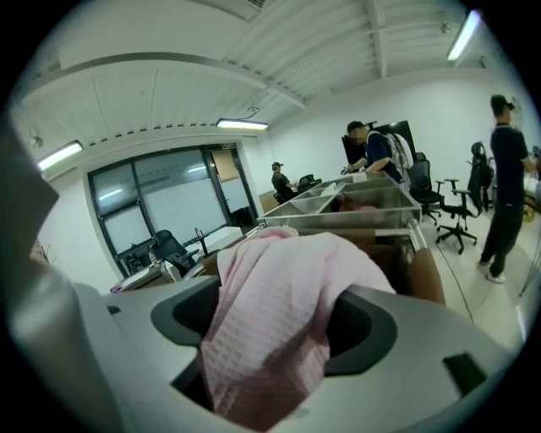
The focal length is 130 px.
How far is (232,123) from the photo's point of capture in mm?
1896

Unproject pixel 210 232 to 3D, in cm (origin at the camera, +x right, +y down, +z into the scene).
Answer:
(-141.3, 42.4, 291.5)

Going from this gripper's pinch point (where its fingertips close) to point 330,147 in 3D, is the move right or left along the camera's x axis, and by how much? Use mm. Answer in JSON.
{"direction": "right", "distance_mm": 1403}

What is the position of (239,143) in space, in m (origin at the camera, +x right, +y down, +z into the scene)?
(-0.803, -1.937, 3.151)

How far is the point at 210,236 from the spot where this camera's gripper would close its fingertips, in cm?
276.3

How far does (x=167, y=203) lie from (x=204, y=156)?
1438mm

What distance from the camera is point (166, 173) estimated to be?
2.25m

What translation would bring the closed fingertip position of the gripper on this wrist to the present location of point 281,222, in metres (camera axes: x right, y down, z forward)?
(0.045, -0.027, 0.297)

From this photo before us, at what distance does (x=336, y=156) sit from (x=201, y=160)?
126.10 inches

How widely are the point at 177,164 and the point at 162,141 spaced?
0.62 meters

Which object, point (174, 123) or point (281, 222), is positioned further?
point (174, 123)

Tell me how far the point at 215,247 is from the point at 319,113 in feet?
11.67

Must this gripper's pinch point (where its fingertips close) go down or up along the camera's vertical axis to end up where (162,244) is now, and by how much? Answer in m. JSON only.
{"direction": "down", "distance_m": 0.338}

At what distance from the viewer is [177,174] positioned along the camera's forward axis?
2415mm

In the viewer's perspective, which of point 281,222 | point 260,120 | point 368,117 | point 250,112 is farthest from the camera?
point 260,120

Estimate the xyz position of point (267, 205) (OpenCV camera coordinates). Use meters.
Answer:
(-0.049, -0.247, 3.578)

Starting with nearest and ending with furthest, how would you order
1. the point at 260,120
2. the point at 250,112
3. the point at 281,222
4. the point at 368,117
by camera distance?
the point at 281,222 < the point at 368,117 < the point at 250,112 < the point at 260,120

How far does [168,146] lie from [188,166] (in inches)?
24.47

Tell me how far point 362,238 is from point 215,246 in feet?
7.50

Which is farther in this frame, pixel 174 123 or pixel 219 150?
pixel 219 150

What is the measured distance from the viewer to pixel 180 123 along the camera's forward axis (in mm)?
1913

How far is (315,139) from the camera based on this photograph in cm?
266.8

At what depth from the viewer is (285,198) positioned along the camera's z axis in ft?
9.01

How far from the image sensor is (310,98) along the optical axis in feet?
7.44

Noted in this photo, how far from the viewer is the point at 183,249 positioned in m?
1.69

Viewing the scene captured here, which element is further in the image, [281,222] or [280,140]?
[280,140]

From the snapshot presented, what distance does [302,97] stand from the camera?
87.43 inches
